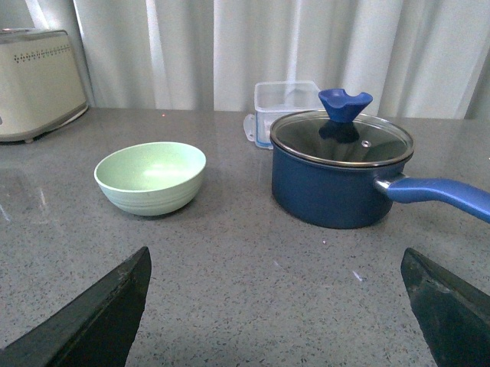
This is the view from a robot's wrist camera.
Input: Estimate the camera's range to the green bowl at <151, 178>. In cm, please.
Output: 43.1 centimetres
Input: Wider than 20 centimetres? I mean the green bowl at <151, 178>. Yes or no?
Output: no
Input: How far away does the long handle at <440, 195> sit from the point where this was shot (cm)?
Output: 25.7 centimetres
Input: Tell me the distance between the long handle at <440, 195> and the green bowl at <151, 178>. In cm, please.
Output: 34.7 centimetres
